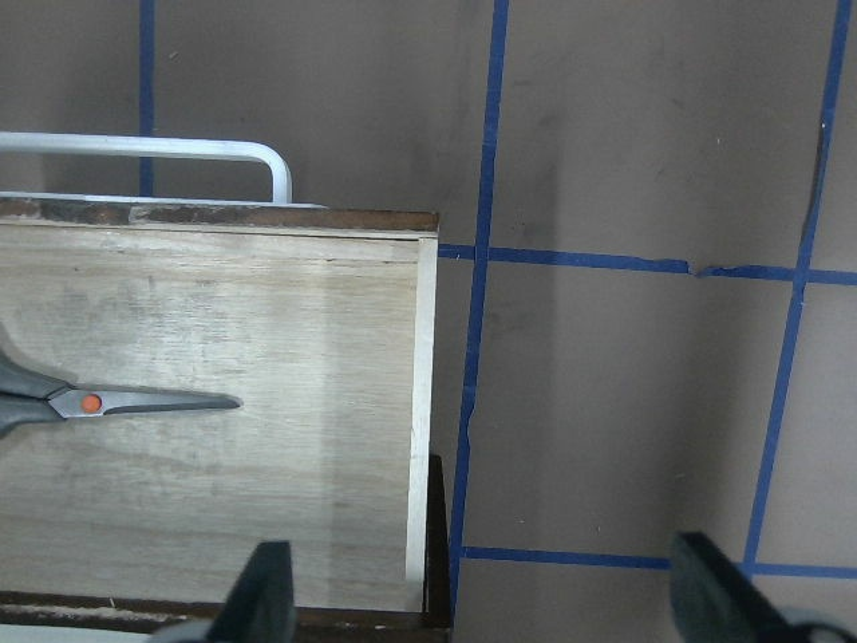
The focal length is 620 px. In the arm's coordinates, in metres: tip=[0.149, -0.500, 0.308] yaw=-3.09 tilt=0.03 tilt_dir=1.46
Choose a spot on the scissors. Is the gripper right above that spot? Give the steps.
Scissors: pixel (31, 395)
Going straight down, the gripper lands at: (450, 348)
Gap right in the image ~ -0.238 m
Gap up in the image ~ -0.002 m
Image right, in the arm's axes = (cos(yaw), sin(yaw)) = (cos(-3.09), sin(-3.09)) = (-0.999, -0.052)
Image up, in the arm's axes = (-sin(yaw), cos(yaw)) = (0.052, -0.999)
Move = gap right * image right + gap up * image up = -0.238 * (-0.999, -0.052) + (-0.002) * (0.052, -0.999) = (0.238, 0.014) m
Target = tip + move = (0.149, -0.500) + (0.238, 0.014) = (0.387, -0.486) m
Length of the move = sqrt(0.238**2 + 0.014**2) = 0.238 m
Lined up (within 0.02 m)? 0.238 >= 0.02, so no
